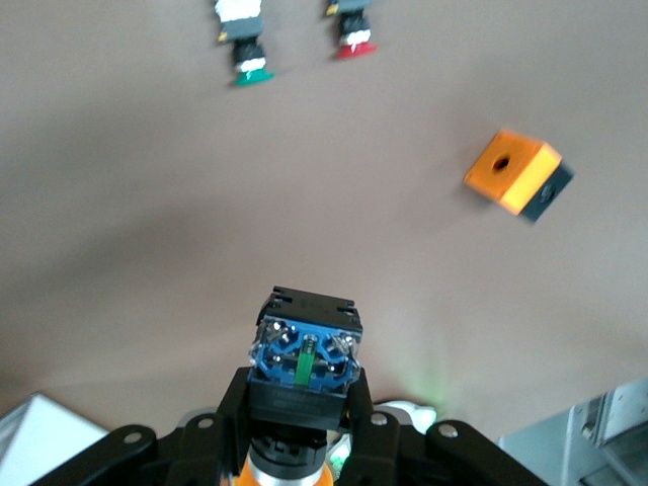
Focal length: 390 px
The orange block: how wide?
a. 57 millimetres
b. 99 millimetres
b. 99 millimetres
